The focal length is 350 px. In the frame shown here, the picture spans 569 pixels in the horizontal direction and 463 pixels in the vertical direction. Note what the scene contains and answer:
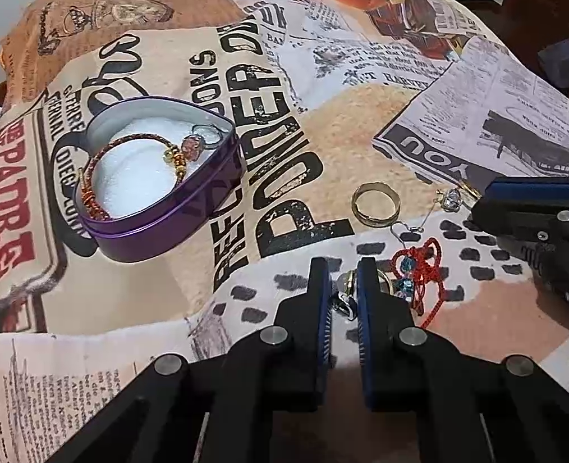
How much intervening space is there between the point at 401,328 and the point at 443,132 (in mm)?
163

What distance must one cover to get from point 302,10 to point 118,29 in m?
0.240

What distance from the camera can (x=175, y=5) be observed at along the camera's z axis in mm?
438

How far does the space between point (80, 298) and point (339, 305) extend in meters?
0.133

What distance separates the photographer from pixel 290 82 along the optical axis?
0.256m

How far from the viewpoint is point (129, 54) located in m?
0.289

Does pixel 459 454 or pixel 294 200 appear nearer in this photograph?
pixel 459 454

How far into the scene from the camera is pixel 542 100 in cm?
26.1

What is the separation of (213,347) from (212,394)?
0.056m

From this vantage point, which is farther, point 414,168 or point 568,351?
point 414,168

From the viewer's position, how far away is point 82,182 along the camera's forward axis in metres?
0.162

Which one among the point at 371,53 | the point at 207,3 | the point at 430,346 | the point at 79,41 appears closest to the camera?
the point at 430,346

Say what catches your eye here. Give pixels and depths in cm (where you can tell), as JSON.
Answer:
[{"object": "beaded bracelet", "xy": [132, 163]}, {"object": "purple heart tin", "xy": [160, 180], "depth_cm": 18.2}, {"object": "gold band", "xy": [376, 203]}, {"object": "blanket", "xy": [373, 113], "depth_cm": 19.6}, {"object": "small silver ring", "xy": [345, 304]}, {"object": "red cord bracelet", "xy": [421, 270]}]

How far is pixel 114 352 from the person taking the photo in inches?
5.51

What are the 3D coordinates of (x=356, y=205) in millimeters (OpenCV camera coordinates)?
(32, -12, 153)

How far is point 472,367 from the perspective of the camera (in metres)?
0.068

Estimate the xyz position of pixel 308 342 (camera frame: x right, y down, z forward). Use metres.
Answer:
(0.005, 0.028, 0.084)

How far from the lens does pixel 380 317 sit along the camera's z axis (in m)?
0.090
